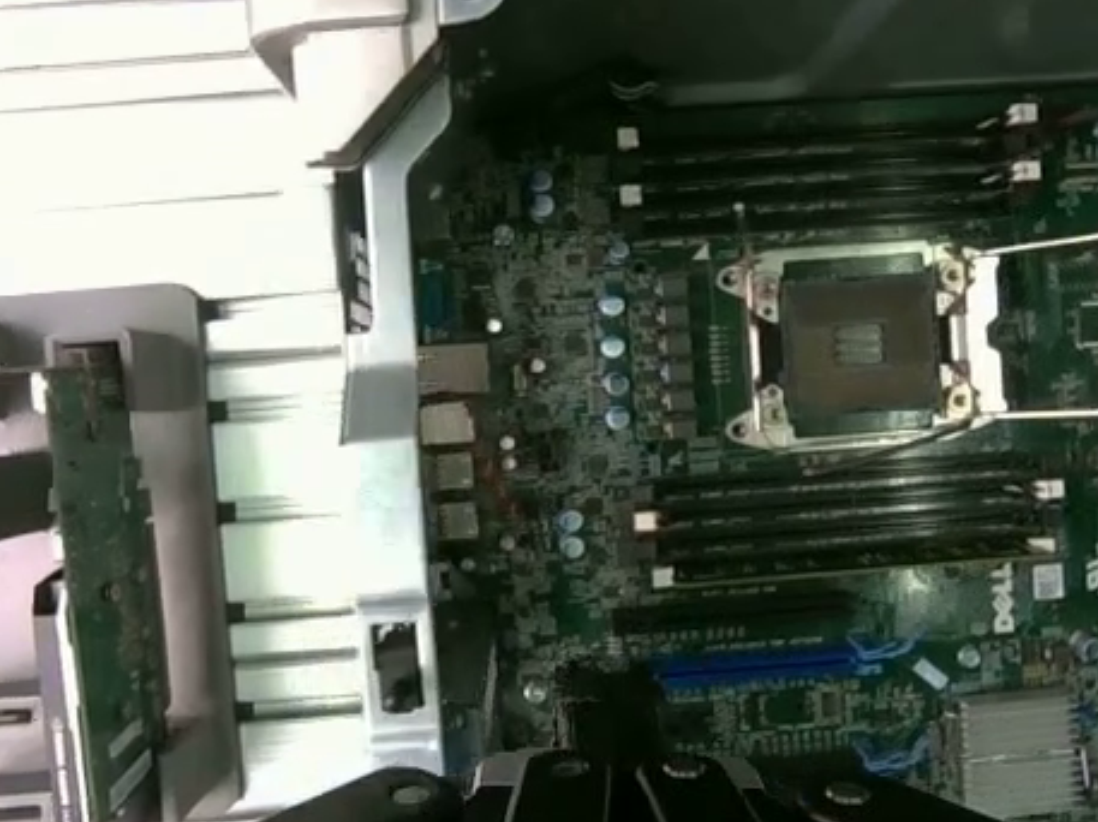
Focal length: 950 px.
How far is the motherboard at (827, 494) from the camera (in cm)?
35.9
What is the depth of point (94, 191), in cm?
36.8
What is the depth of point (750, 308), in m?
0.35
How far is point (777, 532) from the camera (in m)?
0.35
